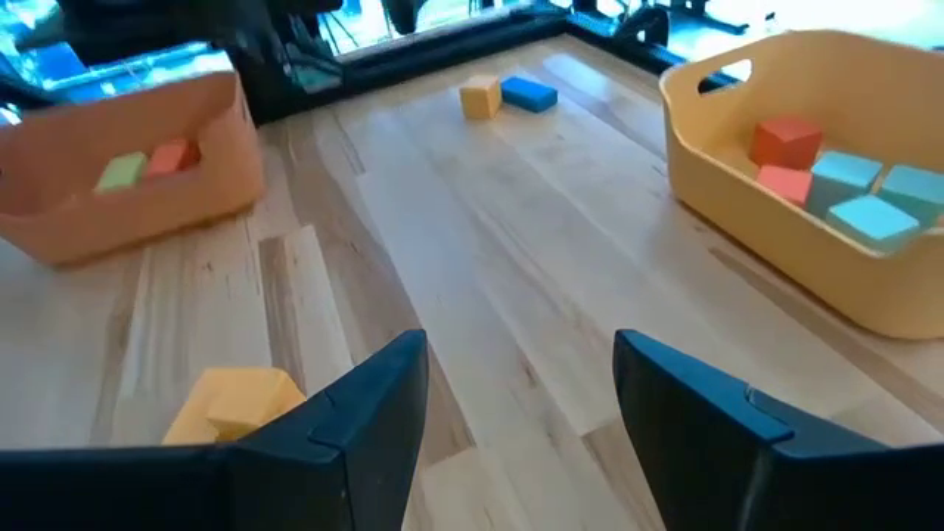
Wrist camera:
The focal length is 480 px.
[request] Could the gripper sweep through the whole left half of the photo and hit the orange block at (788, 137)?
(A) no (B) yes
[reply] A
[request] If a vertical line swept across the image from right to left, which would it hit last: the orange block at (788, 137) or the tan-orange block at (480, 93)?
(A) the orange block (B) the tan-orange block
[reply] B
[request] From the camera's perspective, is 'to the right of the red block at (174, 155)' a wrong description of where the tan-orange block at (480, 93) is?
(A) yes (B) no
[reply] B
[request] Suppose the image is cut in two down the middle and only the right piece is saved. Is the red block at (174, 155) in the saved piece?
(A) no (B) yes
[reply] A
